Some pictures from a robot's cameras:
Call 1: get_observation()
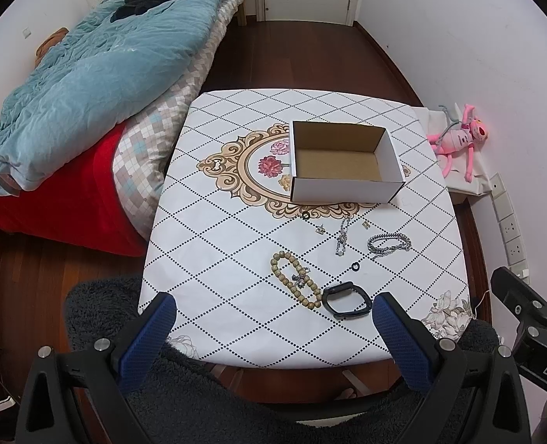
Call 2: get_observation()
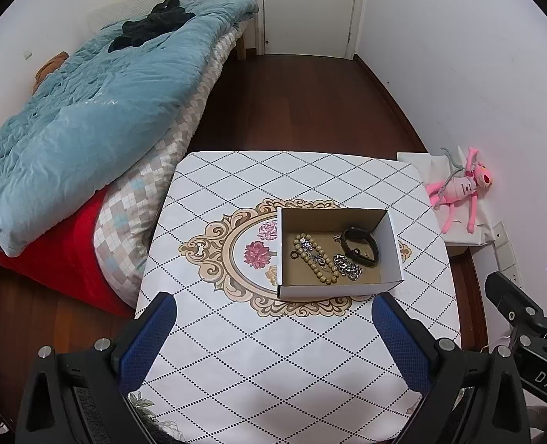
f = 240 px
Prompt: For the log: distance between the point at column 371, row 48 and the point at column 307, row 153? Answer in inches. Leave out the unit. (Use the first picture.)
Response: 71.6

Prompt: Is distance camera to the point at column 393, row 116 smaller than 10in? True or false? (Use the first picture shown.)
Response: false

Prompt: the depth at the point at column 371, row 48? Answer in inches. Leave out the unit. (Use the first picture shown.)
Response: 57.2

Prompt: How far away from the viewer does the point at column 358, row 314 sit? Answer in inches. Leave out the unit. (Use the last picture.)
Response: 13.0

